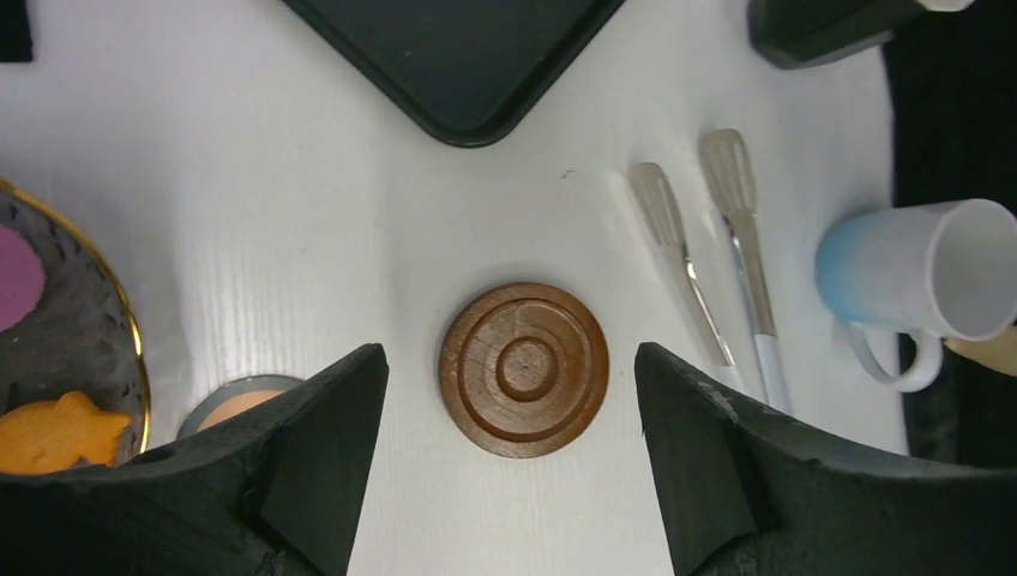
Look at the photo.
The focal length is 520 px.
Not the length, the width: how wide is the brown saucer at 524,348? 4.2 in
Estimate how far the brown saucer at 524,348 lies from the pink round pastry at 23,276 in the physical scene. 9.8 in
